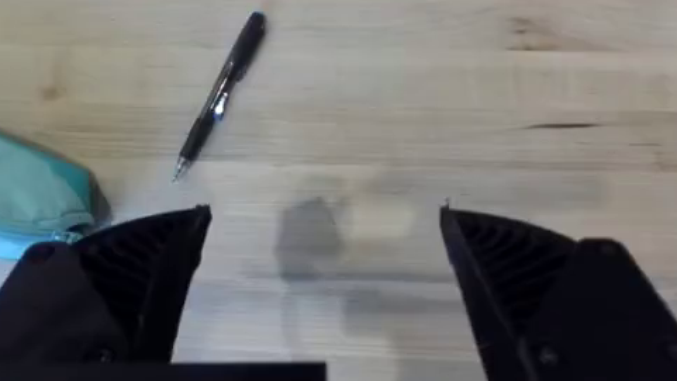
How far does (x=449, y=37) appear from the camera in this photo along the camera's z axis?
401 millimetres

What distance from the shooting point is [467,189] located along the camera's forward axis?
398 millimetres

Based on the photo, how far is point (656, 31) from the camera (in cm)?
39.7

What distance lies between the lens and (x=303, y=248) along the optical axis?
40.0cm

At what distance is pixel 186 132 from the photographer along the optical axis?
0.40 m

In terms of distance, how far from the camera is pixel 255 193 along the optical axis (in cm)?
40.2

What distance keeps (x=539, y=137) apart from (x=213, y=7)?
10.85 inches

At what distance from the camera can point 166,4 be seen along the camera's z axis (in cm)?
40.7

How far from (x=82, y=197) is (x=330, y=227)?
0.613 ft

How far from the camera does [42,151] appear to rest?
0.41 metres

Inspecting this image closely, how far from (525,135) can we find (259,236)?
21.9 cm

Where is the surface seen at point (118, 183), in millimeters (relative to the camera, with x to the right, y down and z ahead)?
(-175, -6, 404)

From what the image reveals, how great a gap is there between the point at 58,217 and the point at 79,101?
0.363 ft

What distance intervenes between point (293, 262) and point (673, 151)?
0.30 meters

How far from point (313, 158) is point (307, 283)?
0.318ft

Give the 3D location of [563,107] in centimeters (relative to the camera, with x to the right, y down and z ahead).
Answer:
(17.1, -6.4, 39.8)

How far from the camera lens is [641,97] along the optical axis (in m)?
0.40

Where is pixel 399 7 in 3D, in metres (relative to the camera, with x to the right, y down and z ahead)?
(0.047, -0.144, 0.403)
